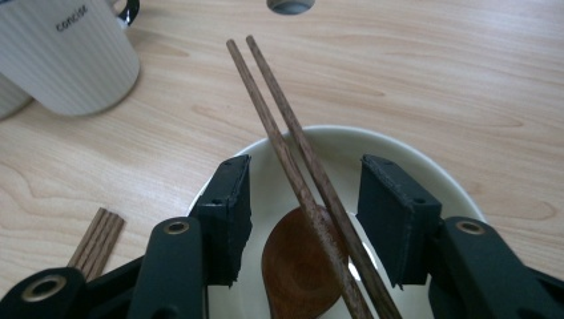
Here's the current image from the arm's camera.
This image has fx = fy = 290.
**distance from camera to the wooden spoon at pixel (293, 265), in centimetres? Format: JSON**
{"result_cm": 13.5}

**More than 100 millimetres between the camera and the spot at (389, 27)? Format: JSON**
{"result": true}

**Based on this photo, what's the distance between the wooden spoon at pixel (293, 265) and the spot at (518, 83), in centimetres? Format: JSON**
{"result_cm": 22.9}

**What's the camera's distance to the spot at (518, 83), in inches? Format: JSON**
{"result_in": 8.8}

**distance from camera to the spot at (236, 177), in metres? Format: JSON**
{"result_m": 0.086}

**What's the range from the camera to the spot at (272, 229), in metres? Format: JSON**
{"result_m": 0.156}

